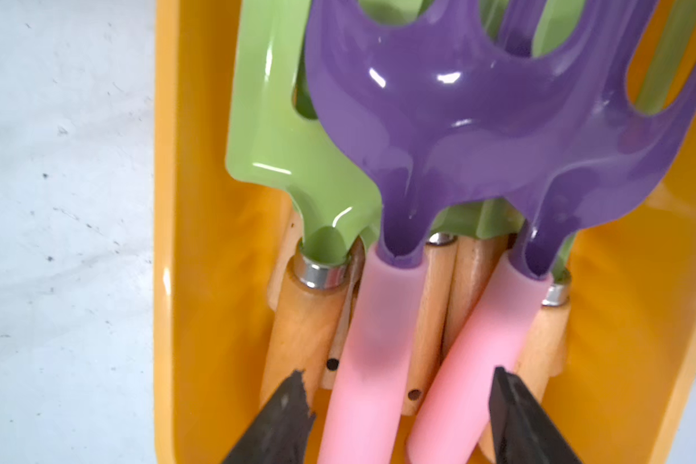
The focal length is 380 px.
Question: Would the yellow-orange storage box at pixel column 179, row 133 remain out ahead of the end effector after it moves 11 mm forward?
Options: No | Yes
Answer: Yes

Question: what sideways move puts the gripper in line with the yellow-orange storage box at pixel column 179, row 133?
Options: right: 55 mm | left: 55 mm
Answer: left: 55 mm

